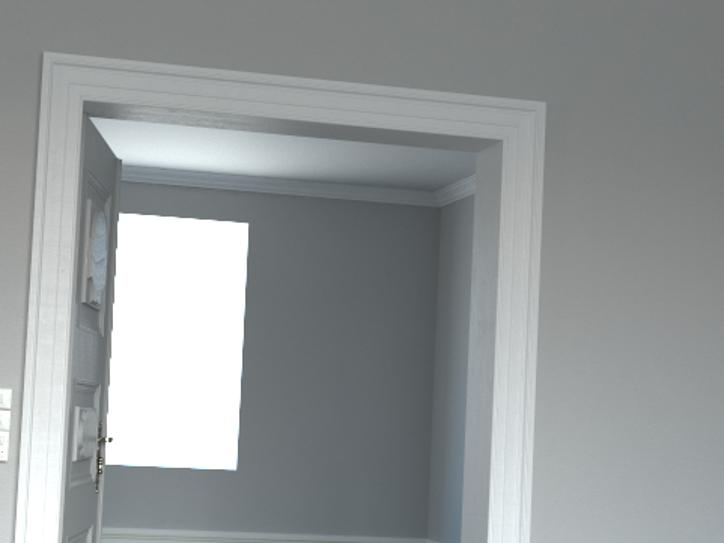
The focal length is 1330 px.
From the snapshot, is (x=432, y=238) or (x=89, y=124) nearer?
(x=89, y=124)

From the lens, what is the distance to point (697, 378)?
15.2 ft

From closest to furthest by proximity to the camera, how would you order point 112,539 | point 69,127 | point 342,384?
point 69,127 < point 112,539 < point 342,384

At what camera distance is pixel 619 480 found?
4517 mm

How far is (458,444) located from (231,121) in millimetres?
4878

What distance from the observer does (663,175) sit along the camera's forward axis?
184 inches

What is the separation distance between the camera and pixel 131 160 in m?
8.54

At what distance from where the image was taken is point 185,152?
325 inches

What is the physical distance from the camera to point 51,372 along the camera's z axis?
13.0ft

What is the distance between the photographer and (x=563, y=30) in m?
4.61

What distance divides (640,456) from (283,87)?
5.57ft

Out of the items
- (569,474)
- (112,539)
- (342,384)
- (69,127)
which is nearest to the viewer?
(69,127)

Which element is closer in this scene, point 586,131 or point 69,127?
point 69,127

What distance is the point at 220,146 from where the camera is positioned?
26.4 ft

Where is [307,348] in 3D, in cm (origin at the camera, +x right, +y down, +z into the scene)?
(-37, 52, 907)

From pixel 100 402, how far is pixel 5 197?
106 centimetres

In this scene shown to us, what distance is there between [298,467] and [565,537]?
468cm

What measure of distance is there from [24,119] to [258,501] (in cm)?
524

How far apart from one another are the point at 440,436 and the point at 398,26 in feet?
16.7

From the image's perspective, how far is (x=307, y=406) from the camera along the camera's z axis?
9.03 m

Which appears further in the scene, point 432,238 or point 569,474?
point 432,238

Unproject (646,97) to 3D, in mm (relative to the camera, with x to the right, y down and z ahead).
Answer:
(948, -584, 4678)

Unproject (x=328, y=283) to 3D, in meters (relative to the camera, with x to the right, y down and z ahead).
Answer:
(-0.23, 0.08, 9.16)
